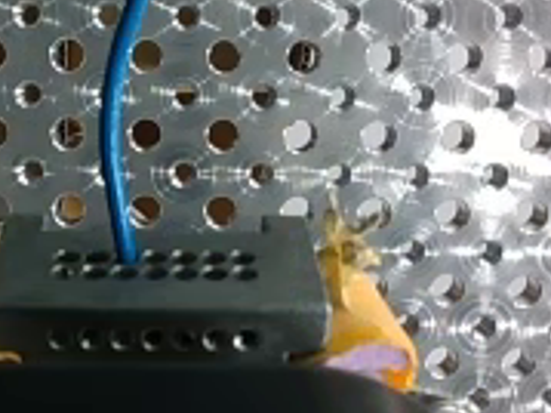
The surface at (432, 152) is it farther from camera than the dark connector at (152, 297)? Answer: Yes.
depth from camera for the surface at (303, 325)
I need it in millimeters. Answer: Approx. 115 millimeters.
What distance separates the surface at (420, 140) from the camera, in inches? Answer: Approx. 9.8 inches.
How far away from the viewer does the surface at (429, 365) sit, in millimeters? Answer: Approx. 262 millimeters.
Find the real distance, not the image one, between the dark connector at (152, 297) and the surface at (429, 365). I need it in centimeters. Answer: Approx. 16.4 centimeters.
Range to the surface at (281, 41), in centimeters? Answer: Approx. 23.9 centimeters.
